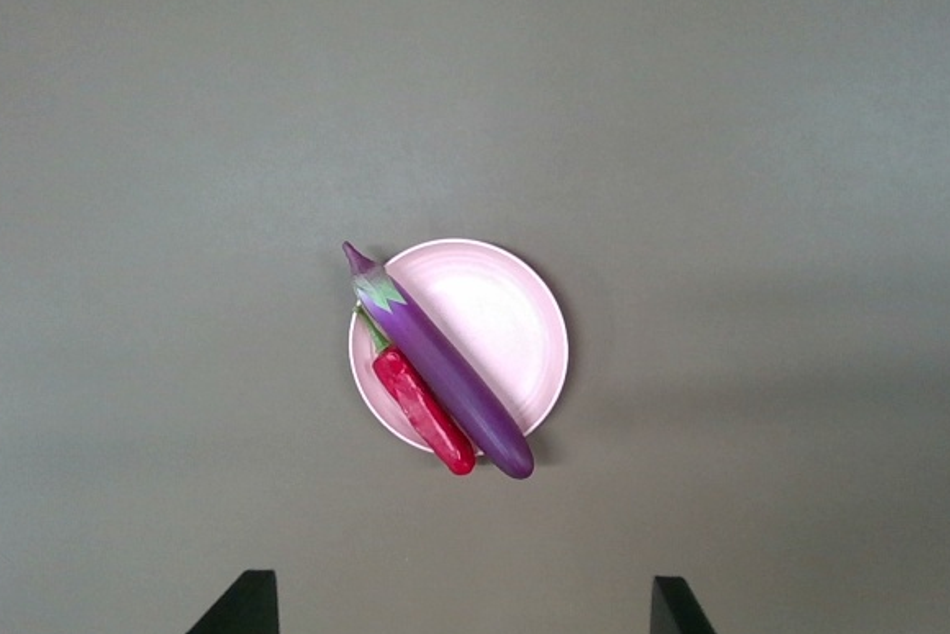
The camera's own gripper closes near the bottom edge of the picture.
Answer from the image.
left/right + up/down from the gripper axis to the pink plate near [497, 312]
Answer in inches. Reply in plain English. You'd move 0.1 inches right and 3.2 inches up.
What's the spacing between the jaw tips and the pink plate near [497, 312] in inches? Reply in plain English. 17.0 inches in a straight line.
